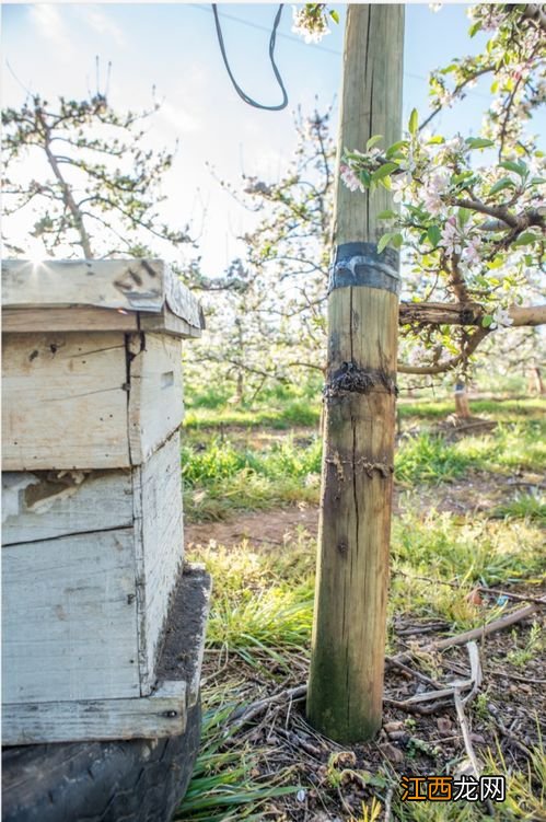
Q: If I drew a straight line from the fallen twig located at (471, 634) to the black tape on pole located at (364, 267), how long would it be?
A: ~66.8 centimetres
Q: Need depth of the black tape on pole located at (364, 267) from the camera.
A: ~67.6 centimetres
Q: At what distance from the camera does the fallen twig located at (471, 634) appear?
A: ~100.0 centimetres
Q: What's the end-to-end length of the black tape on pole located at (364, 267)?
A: ~7.5 centimetres
